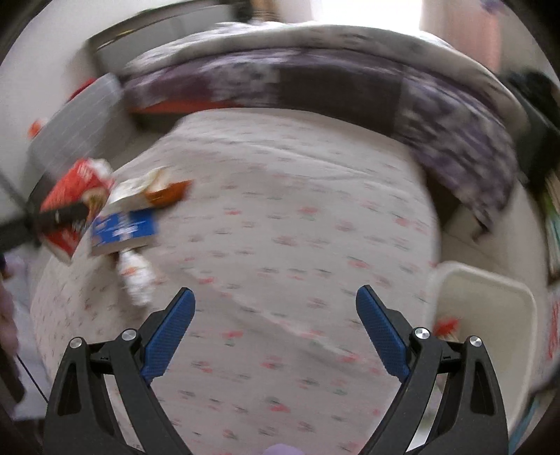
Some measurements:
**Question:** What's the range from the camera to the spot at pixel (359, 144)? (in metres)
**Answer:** 0.289 m

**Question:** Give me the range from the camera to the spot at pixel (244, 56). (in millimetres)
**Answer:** 452 mm

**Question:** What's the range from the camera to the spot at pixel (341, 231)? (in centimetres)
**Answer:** 21.7 cm

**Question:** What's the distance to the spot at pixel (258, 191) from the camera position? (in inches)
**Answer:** 10.4 in

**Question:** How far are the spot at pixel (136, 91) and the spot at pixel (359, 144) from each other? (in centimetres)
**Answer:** 110.3 cm

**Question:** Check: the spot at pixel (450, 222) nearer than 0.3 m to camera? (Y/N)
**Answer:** N

